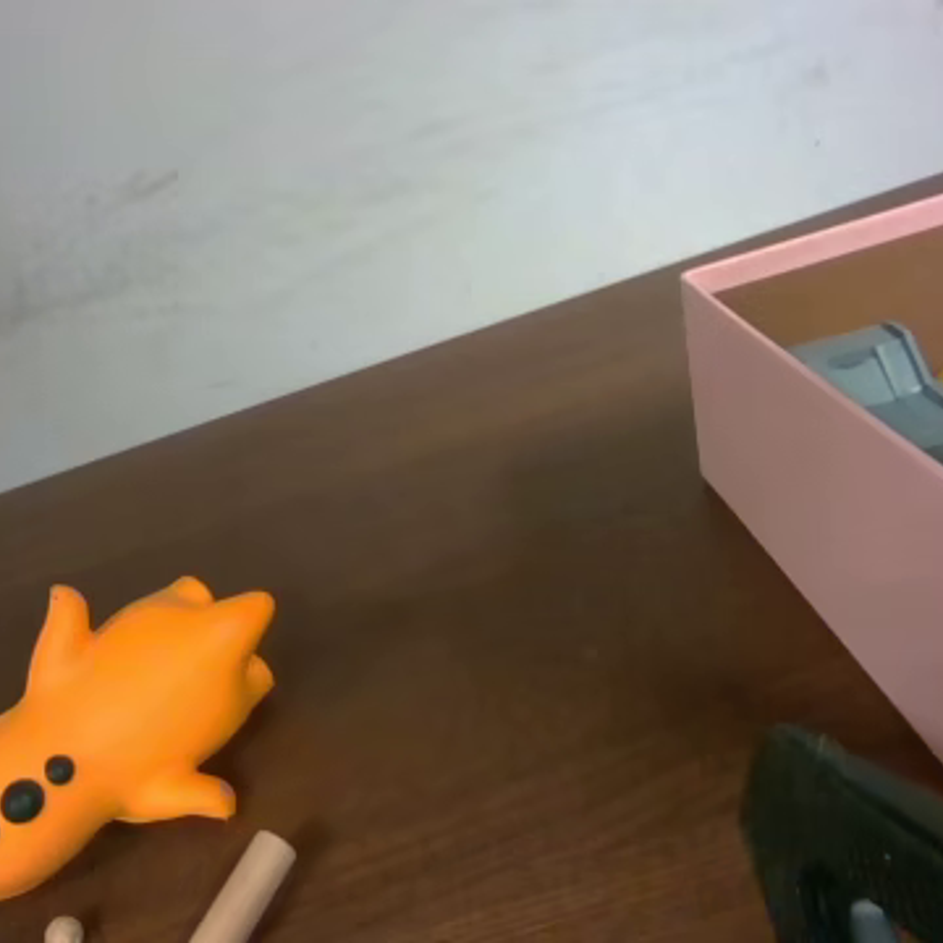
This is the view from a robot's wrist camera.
Prompt: Determine whether the gripper lies to the right or left of the orange toy in image coordinates.
Response: right

Prompt: Would the fingertips undershoot the orange toy if the gripper advanced 9cm? (Y/N)
Response: Y

